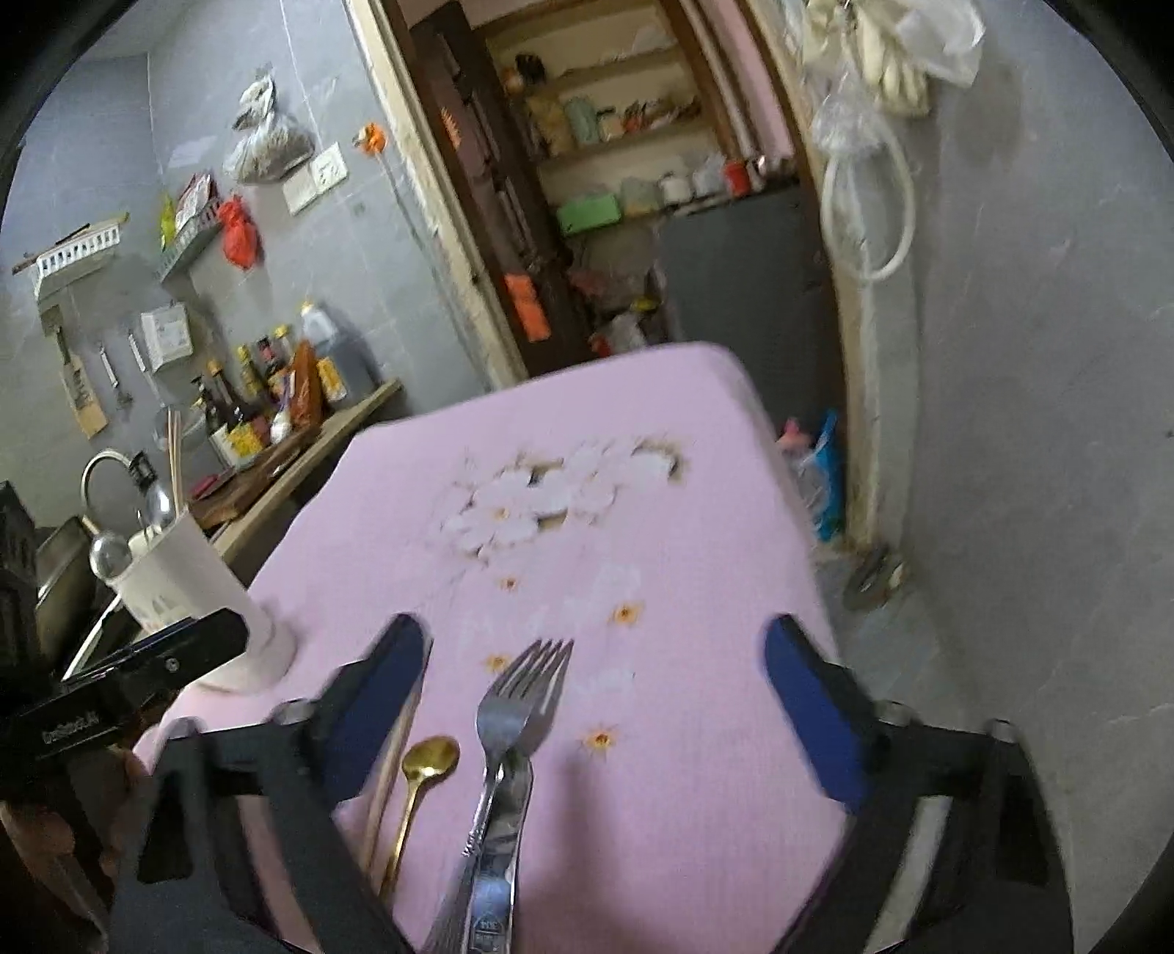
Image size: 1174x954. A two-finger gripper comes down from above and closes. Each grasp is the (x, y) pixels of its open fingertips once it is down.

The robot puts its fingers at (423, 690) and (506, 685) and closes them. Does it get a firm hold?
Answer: No

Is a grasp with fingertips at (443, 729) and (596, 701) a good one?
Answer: Yes

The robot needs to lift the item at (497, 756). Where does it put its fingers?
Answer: [[465, 718], [564, 719]]

